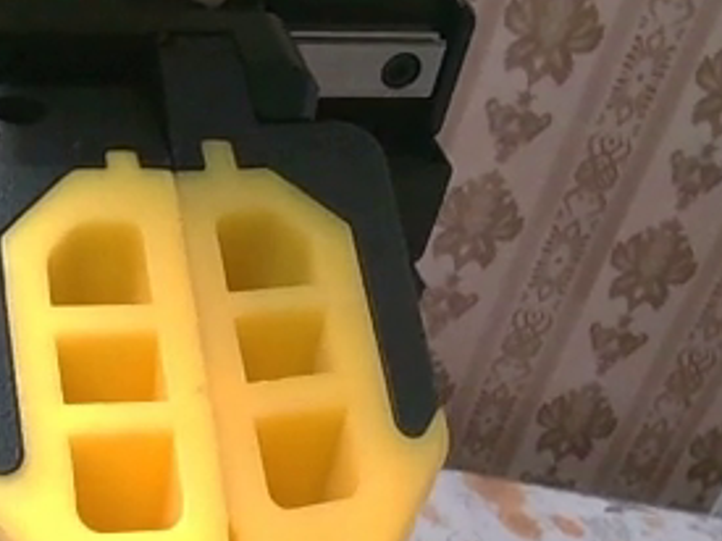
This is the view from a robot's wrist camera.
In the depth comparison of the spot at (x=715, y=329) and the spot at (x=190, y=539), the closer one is the spot at (x=190, y=539).
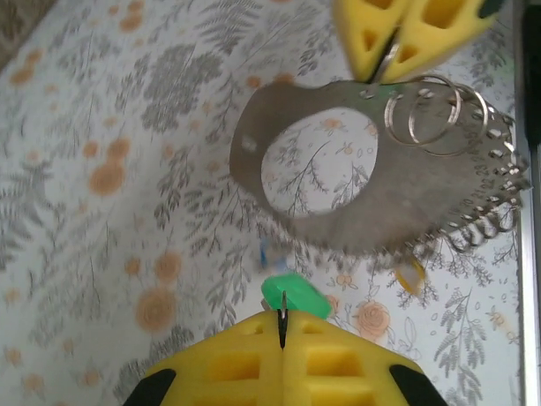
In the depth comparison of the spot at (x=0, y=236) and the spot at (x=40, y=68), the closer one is the spot at (x=0, y=236).
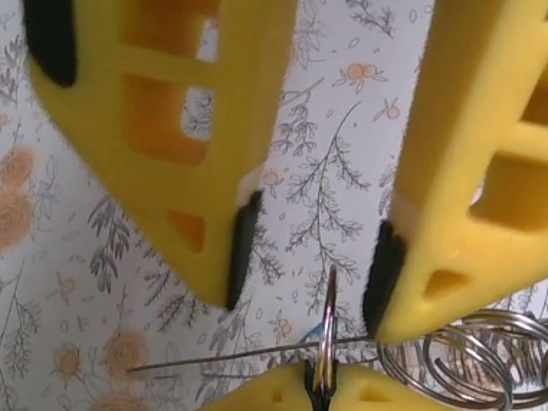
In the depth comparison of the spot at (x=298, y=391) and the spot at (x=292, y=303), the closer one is the spot at (x=298, y=391).
